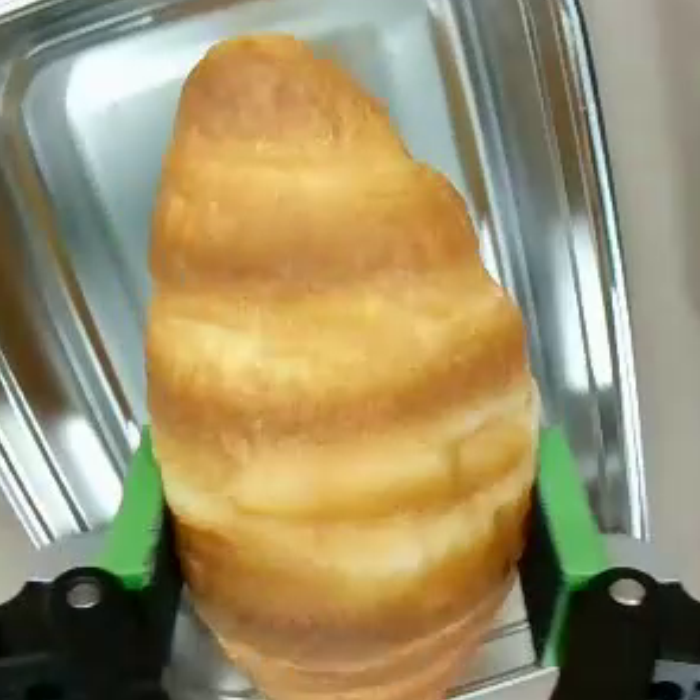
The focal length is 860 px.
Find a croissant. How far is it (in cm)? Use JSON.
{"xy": [331, 376], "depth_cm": 11.0}
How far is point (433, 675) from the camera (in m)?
0.122
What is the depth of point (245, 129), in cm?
11.7
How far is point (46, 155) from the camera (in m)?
0.189
